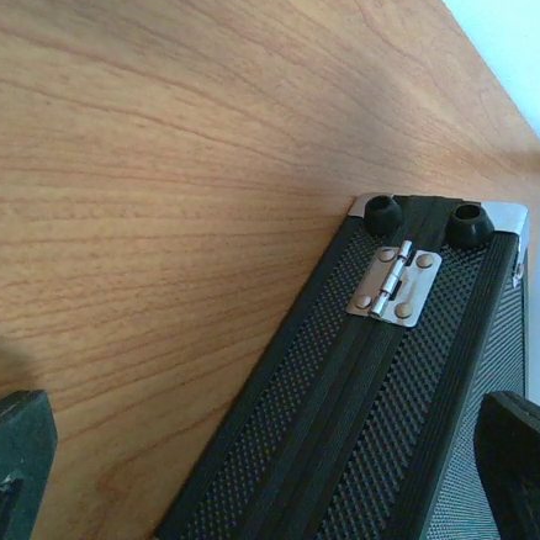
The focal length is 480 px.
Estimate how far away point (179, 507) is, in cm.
13.0
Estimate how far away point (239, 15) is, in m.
0.123
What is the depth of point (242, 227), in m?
0.138
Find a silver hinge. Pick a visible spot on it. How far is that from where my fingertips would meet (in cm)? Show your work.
Where the fingertips would meet: pixel (262, 420), depth ≈ 9.5 cm
Silver hinge: pixel (393, 290), depth ≈ 15.2 cm
Ahead = object depth − fingertip depth = 15.2 − 9.5 = 5.7 cm
Right of the fingertips ≈ 4.2 cm
Down from the fingertips ≈ -2.1 cm
Straight-line distance = √(ahead² + right² + down²) = √(5.7² + 4.2² + (-2.1)²) = 7.4 cm
